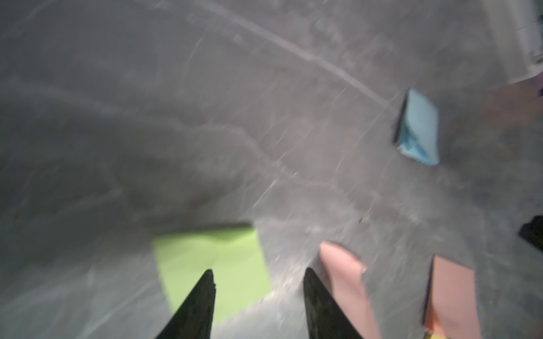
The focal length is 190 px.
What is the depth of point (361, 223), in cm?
19.0
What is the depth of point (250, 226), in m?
0.155
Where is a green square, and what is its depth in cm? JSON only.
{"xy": [227, 251], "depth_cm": 14.8}
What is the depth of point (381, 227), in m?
0.198
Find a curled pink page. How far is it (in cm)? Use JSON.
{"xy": [346, 269], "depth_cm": 17.6}
